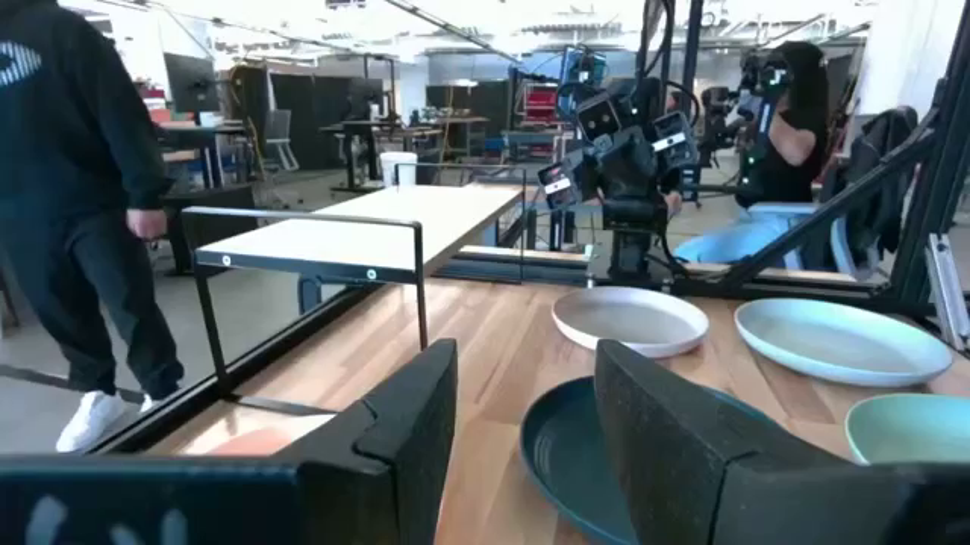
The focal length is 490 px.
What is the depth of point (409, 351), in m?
0.554
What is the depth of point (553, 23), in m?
4.186
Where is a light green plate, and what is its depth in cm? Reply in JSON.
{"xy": [904, 426], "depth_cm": 39.7}
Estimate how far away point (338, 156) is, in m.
4.652
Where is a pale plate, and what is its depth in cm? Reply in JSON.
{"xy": [644, 318], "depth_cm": 64.1}
